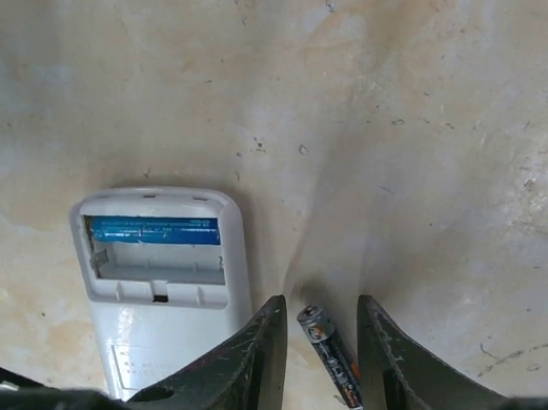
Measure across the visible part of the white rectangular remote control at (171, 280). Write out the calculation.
Real size: about 5.4 cm
Edges: (89, 300), (246, 263)
Size in the image = sqrt((246 - 89)^2 + (300 - 263)^2) = 161 px
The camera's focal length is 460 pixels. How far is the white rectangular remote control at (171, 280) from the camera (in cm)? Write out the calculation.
Distance from the camera = focal length * real size / size in the image = 460 * 5.4 / 161 = 15.4 cm
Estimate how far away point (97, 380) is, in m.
0.183
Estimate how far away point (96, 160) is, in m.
0.148
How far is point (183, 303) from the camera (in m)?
0.143
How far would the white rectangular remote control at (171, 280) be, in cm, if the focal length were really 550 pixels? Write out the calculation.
Distance from the camera = focal length * real size / size in the image = 550 * 5.4 / 161 = 18.4 cm
